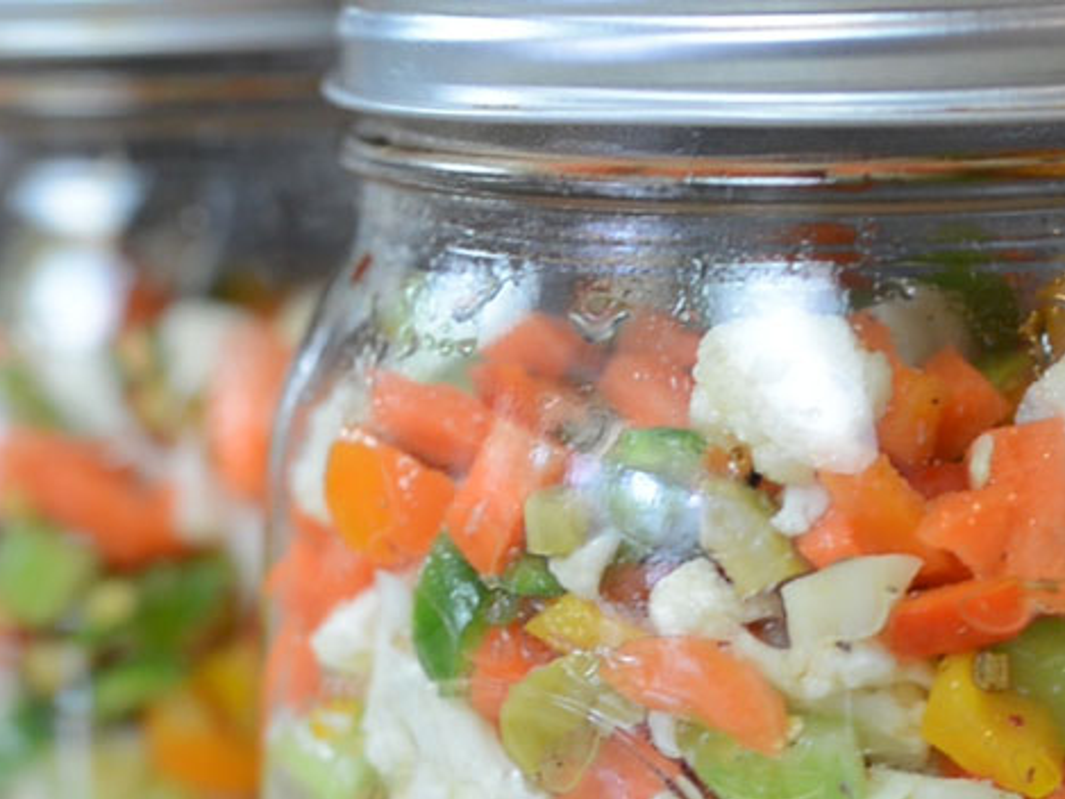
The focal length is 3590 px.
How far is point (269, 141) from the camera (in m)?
0.37
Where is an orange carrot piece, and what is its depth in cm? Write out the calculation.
Pixel: (700, 688)
Edges: (611, 652), (786, 722)
Size in the image = √((786 − 611)² + (722 − 652)²) = 188 px
True size ≈ 1.4 cm
Depth = focal length × true size ÷ size in the image = 3590 × 1.4 ÷ 188 = 26.7 cm
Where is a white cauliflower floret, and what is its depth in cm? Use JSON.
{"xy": [441, 747], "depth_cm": 28.4}
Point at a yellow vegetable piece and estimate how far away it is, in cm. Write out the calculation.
Pixel: (993, 732)
Edges: (932, 686), (1059, 781)
Size in the image = √((1059 − 932)² + (781 − 686)²) = 159 px
True size ≈ 1.2 cm
Depth = focal length × true size ÷ size in the image = 3590 × 1.2 ÷ 159 = 27.1 cm
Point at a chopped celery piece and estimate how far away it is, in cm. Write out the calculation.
Pixel: (784, 772)
Edges: (691, 763), (866, 772)
Size in the image = √((866 − 691)² + (772 − 763)²) = 175 px
True size ≈ 1.3 cm
Depth = focal length × true size ÷ size in the image = 3590 × 1.3 ÷ 175 = 26.7 cm
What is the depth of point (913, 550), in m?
0.26
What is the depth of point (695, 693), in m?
0.27
